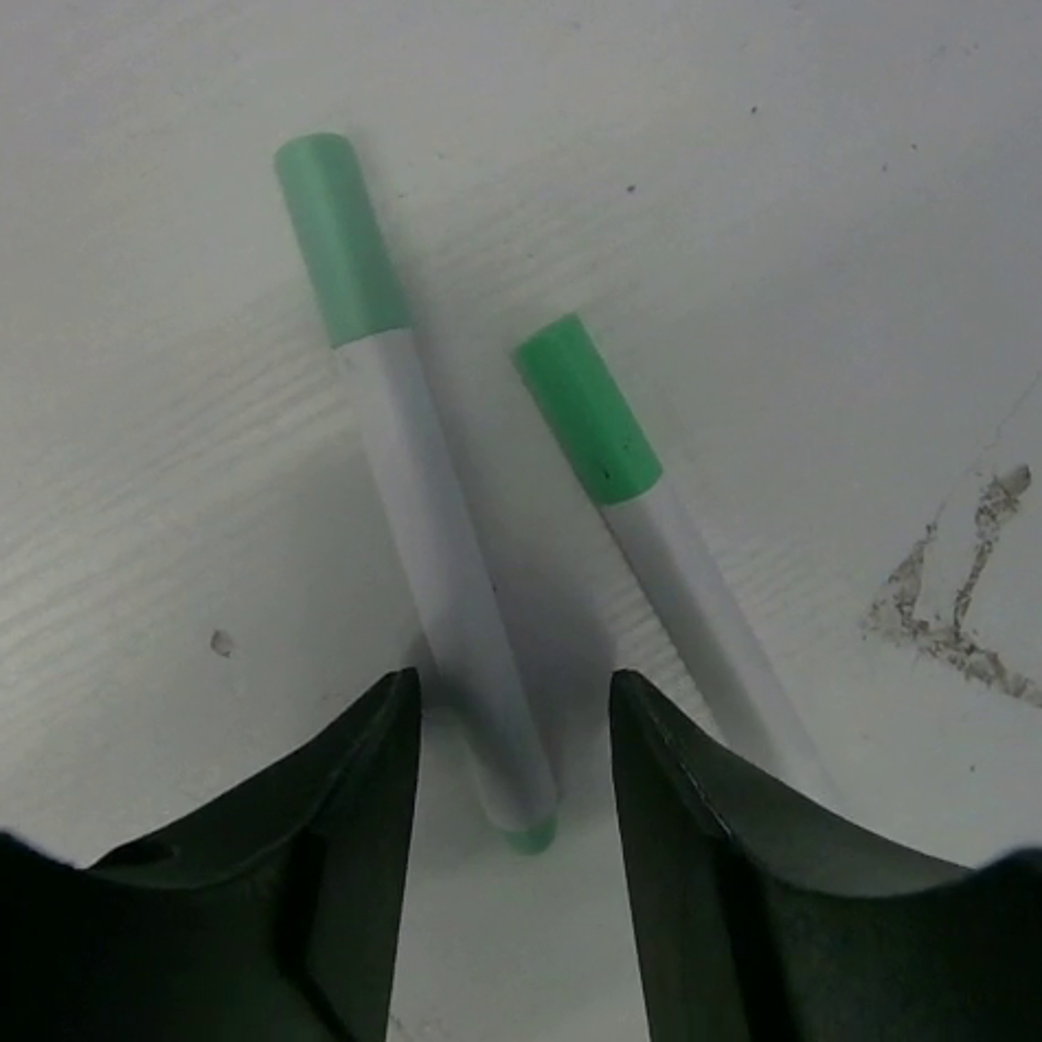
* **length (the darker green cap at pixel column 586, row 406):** 3 centimetres
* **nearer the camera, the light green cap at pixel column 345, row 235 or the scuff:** the light green cap
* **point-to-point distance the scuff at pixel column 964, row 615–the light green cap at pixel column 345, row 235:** 13 centimetres
